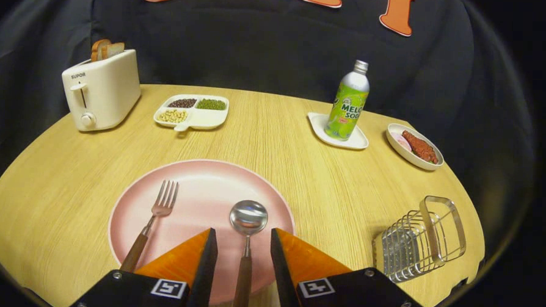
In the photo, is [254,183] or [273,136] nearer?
[254,183]

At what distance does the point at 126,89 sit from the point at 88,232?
13.74 inches

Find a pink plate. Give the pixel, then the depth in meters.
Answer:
(209, 183), 0.252 meters

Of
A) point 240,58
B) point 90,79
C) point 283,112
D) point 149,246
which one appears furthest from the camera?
point 240,58

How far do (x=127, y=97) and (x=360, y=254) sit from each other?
536 millimetres

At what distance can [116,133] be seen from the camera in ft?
1.00

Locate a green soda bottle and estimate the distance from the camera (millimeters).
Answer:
[348, 102], 356 millimeters

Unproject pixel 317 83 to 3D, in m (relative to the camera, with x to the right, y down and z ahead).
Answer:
(0.163, -0.278, 0.657)

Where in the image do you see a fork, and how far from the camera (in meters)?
(152, 221), 0.172 meters

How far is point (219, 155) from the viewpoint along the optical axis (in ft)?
1.03

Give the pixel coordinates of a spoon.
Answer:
(245, 253)

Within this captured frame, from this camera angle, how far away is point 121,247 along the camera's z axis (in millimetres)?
135

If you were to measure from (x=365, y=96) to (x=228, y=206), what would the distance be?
0.33 m

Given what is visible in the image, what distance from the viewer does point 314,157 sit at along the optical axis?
0.36m

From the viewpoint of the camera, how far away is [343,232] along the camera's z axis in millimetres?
232

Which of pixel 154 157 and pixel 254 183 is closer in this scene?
pixel 254 183

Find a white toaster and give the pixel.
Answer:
[102, 90]

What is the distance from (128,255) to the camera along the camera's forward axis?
119mm

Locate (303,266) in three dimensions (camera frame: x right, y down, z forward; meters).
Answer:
(0.019, 0.070, 0.092)

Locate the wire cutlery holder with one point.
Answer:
(419,238)

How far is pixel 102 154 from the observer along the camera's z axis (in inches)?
9.85

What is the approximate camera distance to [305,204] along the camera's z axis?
0.26m

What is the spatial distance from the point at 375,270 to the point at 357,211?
0.21m
